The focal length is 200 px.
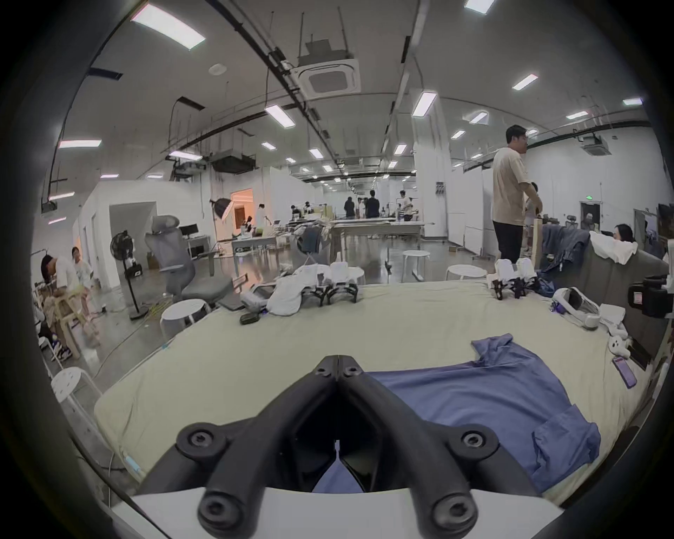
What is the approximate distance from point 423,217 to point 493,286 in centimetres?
540.8

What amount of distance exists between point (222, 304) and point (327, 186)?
6886mm

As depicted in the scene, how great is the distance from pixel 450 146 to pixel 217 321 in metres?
8.340

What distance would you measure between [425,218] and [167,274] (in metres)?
6.200

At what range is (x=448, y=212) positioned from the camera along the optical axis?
494.7 cm

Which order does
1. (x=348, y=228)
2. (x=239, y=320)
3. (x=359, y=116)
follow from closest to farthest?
(x=239, y=320) < (x=348, y=228) < (x=359, y=116)

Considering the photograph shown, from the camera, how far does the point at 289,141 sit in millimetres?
6322

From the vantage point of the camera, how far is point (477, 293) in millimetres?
860

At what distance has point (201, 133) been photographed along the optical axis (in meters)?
4.514

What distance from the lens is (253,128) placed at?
539.8cm

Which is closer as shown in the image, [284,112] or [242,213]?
[284,112]

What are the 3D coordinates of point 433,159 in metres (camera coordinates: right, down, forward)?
(2.960, -3.435, 5.099)

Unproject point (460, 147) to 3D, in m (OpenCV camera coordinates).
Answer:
(4.662, -4.657, 5.694)

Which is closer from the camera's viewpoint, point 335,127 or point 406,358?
point 406,358

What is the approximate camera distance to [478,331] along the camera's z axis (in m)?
0.563

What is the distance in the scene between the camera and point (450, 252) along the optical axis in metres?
4.036

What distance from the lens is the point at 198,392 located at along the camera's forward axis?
383 mm

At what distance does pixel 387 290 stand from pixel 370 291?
3.58 inches

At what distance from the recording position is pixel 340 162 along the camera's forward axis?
707.9 cm

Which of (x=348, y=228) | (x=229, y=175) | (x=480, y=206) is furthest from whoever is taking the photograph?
(x=229, y=175)

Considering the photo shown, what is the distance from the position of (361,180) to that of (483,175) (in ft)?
15.135

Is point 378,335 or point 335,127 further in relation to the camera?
point 335,127

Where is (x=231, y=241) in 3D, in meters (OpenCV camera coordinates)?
(-1.524, -0.410, 2.579)
